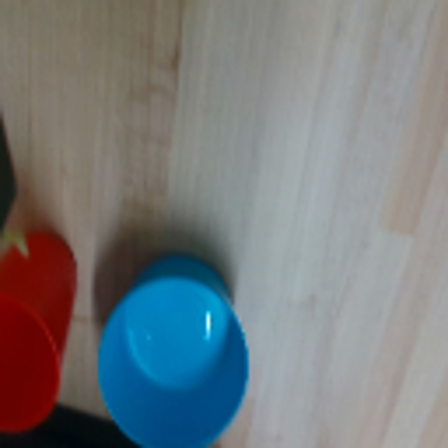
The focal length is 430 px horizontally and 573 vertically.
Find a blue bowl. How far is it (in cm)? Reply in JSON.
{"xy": [173, 362], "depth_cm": 38.6}
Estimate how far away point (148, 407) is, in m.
0.368
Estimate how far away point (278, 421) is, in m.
0.406
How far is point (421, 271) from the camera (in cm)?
35.3
